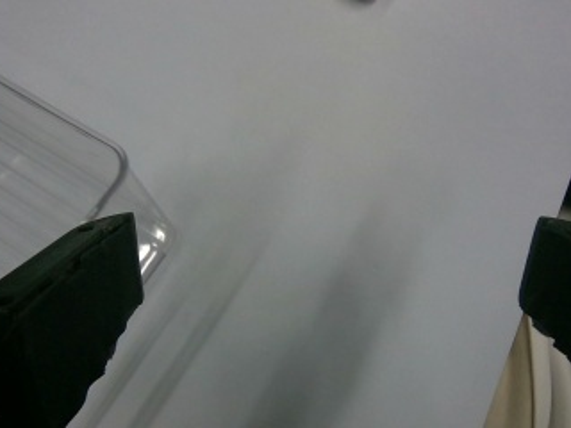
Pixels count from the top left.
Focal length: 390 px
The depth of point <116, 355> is 0.18 metres.
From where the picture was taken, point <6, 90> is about 0.23 metres away.
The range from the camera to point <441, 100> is 0.23 metres.
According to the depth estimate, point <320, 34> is 0.25 metres from the camera.
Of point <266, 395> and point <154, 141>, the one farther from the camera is point <154, 141>.
